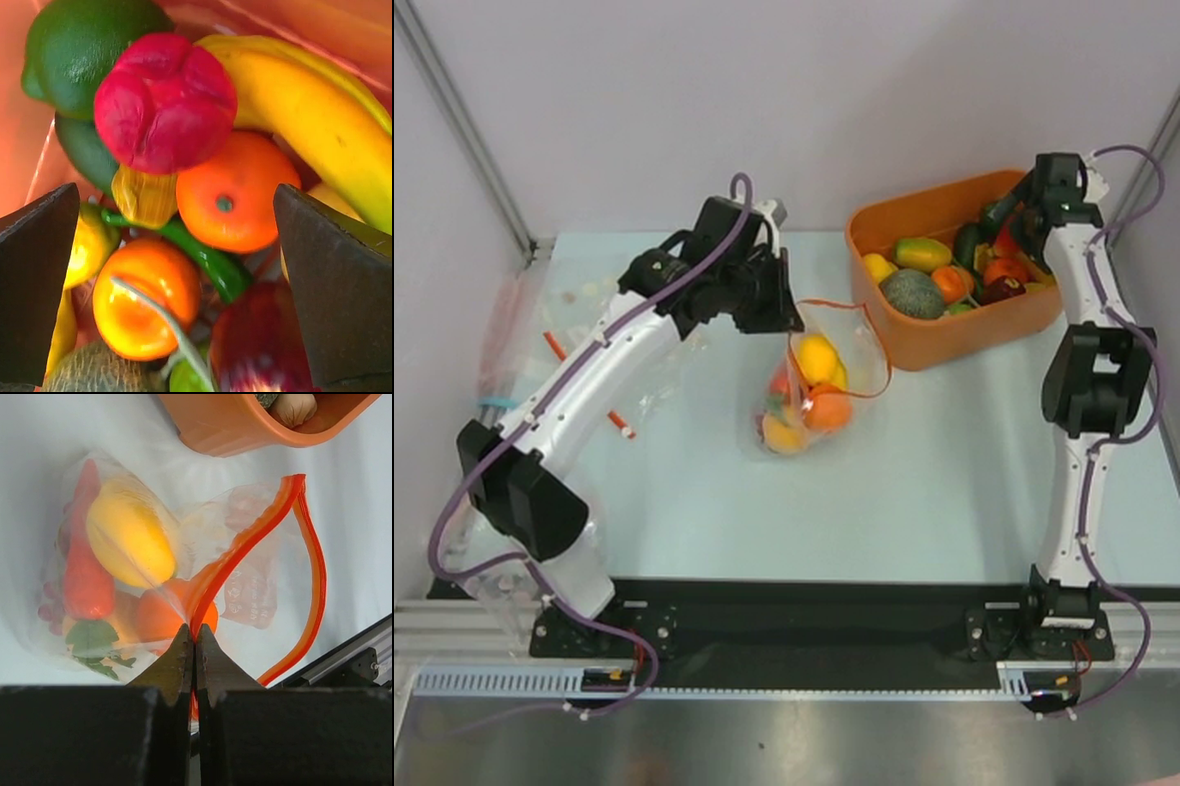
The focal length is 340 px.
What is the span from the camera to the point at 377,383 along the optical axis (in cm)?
7.6

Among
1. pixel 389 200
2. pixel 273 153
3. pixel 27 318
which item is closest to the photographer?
pixel 27 318

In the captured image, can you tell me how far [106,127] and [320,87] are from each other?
0.094 metres

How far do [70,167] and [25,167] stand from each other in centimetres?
3.5

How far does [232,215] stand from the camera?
20.2 centimetres

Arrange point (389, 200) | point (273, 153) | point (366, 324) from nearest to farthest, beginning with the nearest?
point (366, 324), point (389, 200), point (273, 153)

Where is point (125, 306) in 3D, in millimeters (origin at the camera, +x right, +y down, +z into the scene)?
(-53, 82, 245)

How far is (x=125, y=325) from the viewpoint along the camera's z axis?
24.3 cm

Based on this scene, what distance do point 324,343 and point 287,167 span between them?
0.126 metres

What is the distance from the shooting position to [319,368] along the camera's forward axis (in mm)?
103

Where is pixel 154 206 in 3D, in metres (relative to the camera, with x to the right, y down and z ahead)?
(-0.028, 0.007, 0.229)

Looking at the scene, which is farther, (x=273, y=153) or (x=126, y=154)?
(x=273, y=153)

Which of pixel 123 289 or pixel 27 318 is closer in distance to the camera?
pixel 27 318

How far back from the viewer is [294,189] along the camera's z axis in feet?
0.433

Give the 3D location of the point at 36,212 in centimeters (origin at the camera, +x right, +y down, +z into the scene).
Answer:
(-5.2, 0.5, 10.6)

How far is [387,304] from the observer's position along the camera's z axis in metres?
0.071

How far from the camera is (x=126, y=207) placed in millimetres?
220

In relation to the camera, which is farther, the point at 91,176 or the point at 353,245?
the point at 91,176

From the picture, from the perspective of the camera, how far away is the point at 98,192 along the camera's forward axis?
28.2cm

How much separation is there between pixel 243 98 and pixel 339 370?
0.127 meters

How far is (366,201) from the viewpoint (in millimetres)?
140
